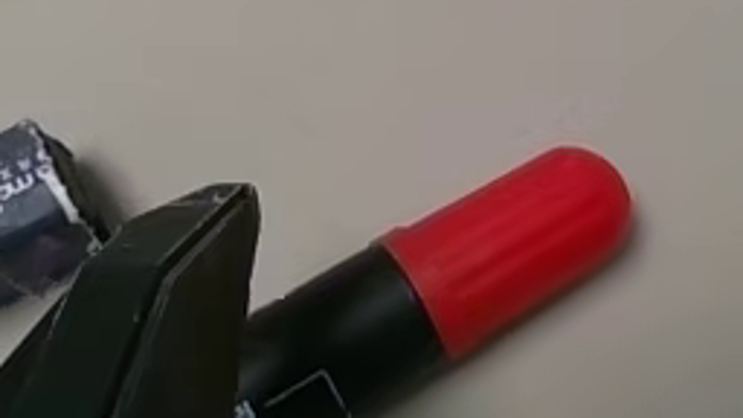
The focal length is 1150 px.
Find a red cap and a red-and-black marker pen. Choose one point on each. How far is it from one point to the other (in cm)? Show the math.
Red cap: pixel (520, 239), depth ≈ 15.0 cm
Red-and-black marker pen: pixel (454, 277), depth ≈ 14.6 cm
Gap across the image ≈ 1.0 cm
Depth gap = 15.0 − 14.6 = 0.4 cm
Total distance = √(gap across the image² + depth gap²) = √(1.0² + 0.4²) = 1.1 cm
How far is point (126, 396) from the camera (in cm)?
9.4
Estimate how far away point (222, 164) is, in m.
0.164
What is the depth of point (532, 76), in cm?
17.2
